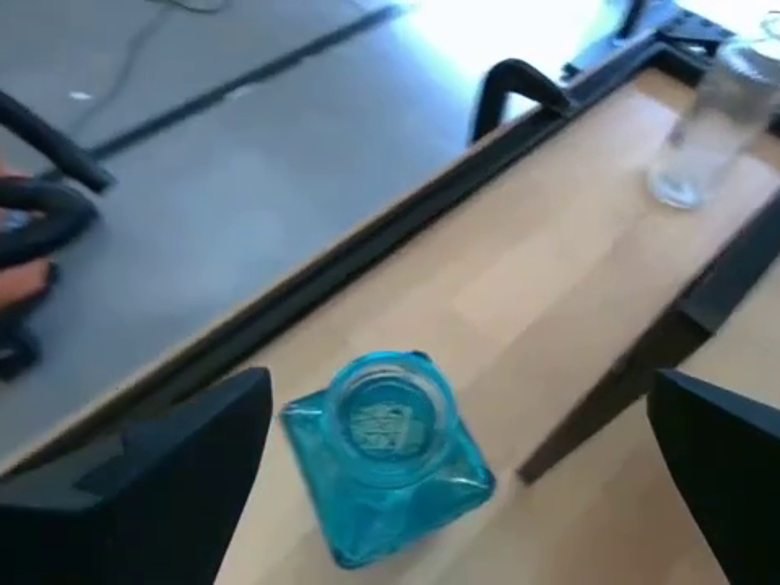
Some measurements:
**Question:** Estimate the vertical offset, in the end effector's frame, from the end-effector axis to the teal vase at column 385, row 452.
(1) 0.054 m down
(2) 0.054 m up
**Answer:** 1

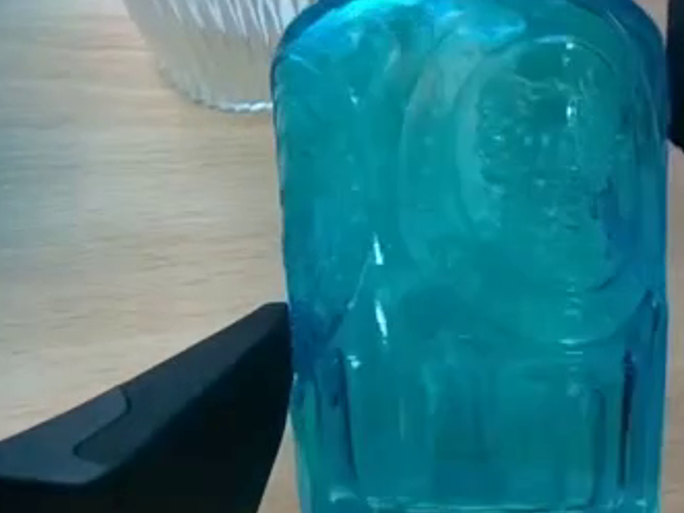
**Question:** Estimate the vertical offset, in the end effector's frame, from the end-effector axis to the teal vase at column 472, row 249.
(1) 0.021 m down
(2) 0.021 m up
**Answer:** 2

